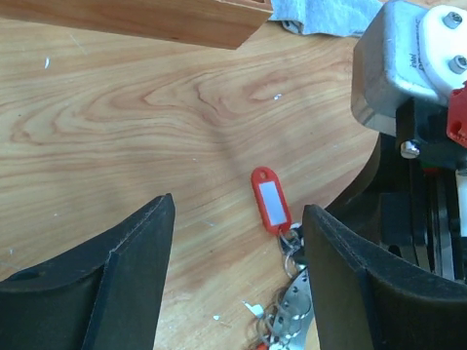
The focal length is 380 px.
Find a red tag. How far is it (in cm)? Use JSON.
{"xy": [265, 182], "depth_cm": 26.8}
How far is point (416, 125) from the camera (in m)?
0.11
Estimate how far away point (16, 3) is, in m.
0.20
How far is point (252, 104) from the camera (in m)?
0.29
